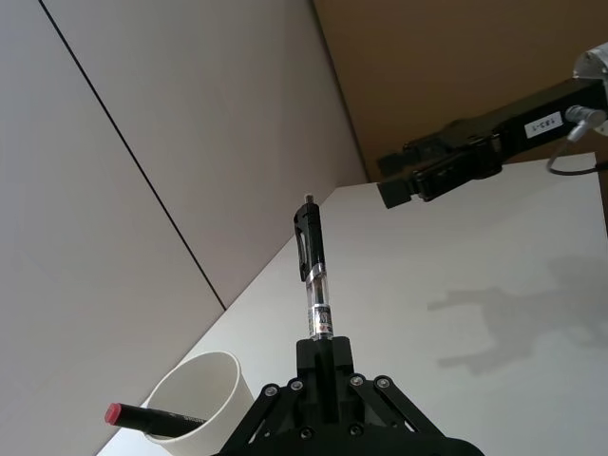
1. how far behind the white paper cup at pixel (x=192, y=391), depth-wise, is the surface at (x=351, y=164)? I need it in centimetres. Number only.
61.5
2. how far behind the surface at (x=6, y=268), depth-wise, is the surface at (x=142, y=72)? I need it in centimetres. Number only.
12.8
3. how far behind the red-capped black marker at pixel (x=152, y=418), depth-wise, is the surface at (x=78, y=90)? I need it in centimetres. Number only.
16.4
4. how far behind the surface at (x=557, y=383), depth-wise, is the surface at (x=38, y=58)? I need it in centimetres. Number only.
9.0
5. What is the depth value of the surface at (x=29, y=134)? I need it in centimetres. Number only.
40.2
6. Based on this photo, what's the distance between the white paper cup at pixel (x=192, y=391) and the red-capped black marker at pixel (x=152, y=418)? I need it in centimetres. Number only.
6.2
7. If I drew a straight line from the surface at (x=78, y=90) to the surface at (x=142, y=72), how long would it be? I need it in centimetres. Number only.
9.4
